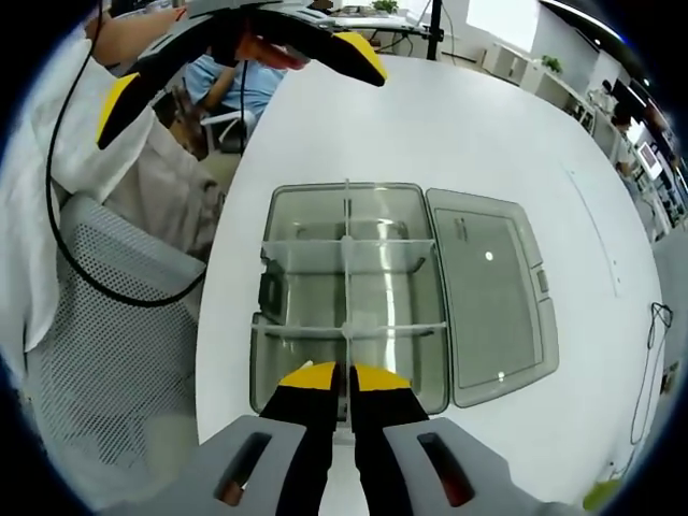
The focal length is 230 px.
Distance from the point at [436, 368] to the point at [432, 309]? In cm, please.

Approx. 4.0 cm.

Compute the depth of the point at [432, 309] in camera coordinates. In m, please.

Approx. 0.144 m.

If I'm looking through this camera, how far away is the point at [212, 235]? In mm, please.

Approx. 303 mm.

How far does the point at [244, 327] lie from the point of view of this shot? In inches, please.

Approx. 6.7 in.

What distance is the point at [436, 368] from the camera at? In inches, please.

Approx. 4.9 in.

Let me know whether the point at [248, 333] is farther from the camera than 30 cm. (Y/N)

N.

